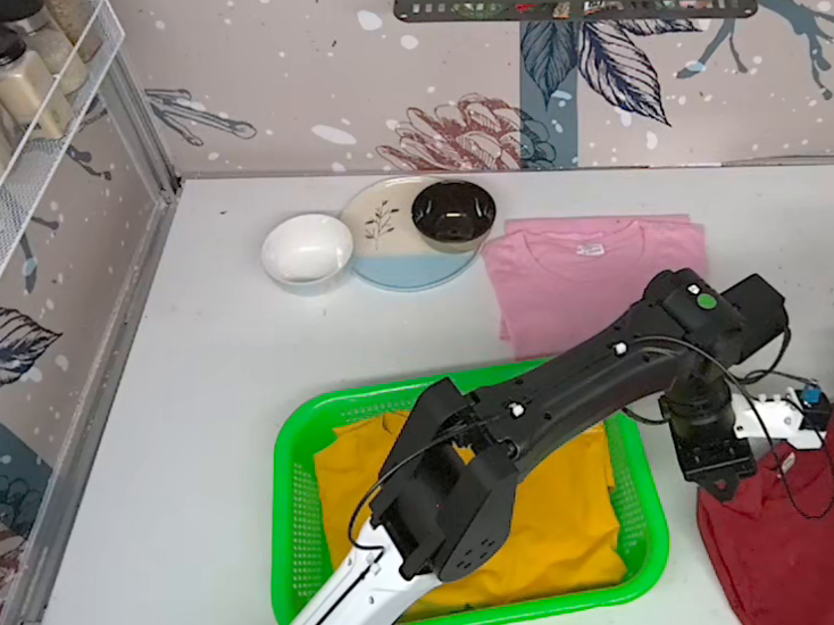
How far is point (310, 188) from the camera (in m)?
1.24
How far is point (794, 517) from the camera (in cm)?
89.6
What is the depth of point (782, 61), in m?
1.18
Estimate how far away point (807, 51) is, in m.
1.16
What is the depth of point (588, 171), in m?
1.27
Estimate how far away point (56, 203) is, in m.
1.01
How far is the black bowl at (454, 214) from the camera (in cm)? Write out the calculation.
Real size ~ 11.8 cm
Endpoints: (409, 214), (498, 214)
Apparent size = 498 - 409 = 89 px
Focal length ~ 830 px
Distance = focal length * real size / apparent size = 830 * 11.8 / 89 = 110.0 cm
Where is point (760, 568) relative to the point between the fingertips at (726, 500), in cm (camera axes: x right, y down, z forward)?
3.7, 7.3, 1.0
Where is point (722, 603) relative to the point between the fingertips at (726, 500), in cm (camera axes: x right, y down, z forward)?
-0.3, 10.8, 0.8
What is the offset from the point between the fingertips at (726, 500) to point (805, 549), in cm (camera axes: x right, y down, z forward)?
9.1, 6.2, 3.3
